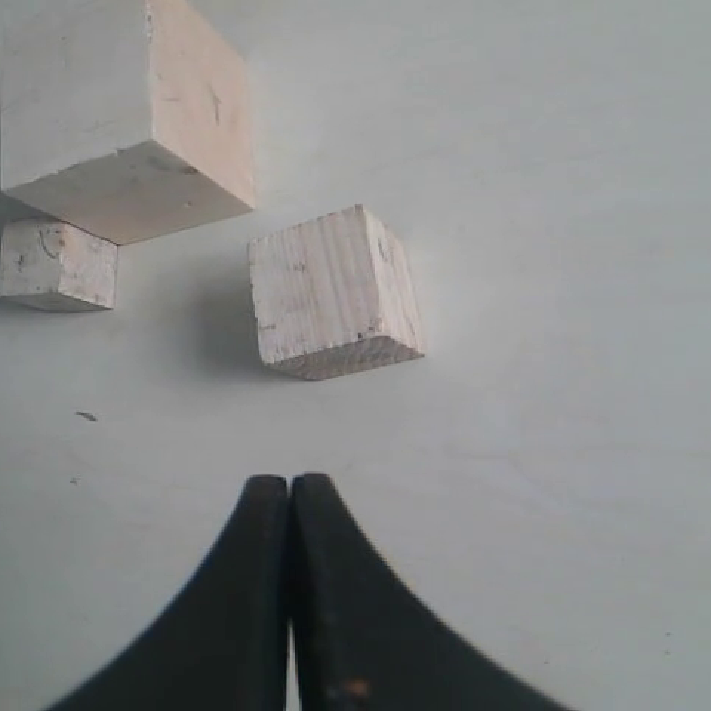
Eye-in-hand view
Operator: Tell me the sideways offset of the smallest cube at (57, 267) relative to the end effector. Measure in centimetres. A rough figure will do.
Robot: 10 centimetres left.
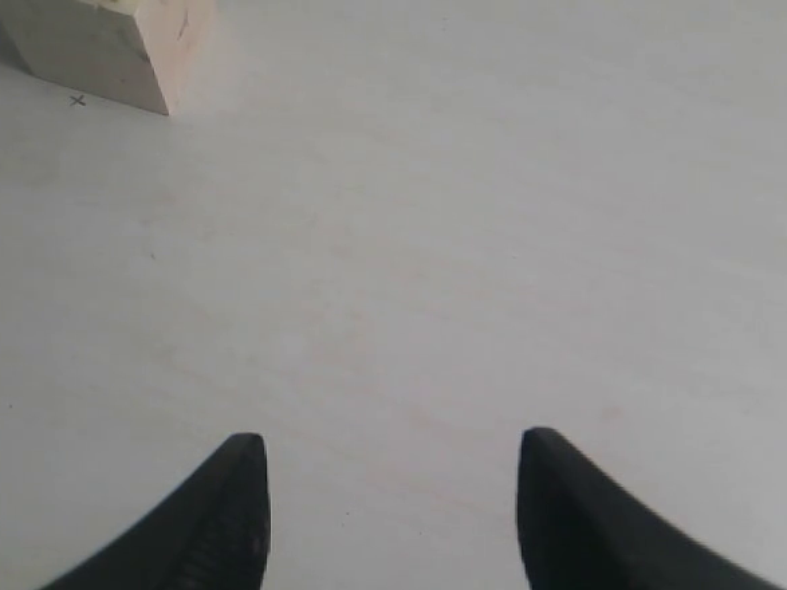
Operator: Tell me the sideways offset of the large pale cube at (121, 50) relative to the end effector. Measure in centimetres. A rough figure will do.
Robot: 13 centimetres left.
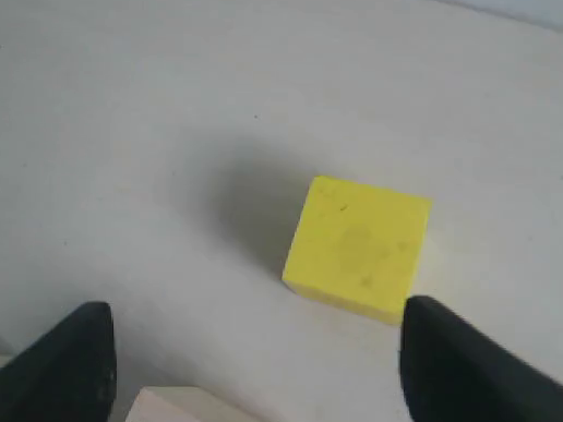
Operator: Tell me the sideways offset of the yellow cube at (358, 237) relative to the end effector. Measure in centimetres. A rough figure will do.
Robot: 5 centimetres right.
